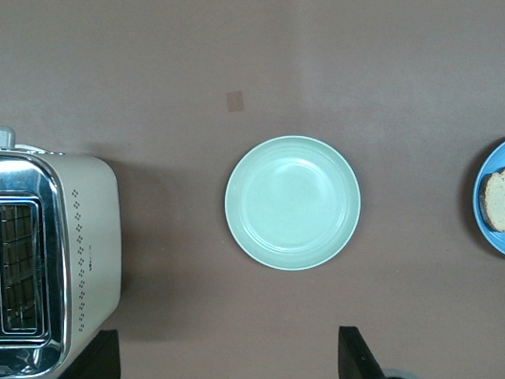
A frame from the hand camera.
By how much should the gripper move forward to bring its tips level with the toaster @ column 90, row 240?
Options: 0.283 m | 0.064 m | 0.134 m | 0.597 m

0.283 m

From the wrist camera view, is the toaster @ column 90, row 240 on the gripper's left side?
Options: Yes | No

Yes

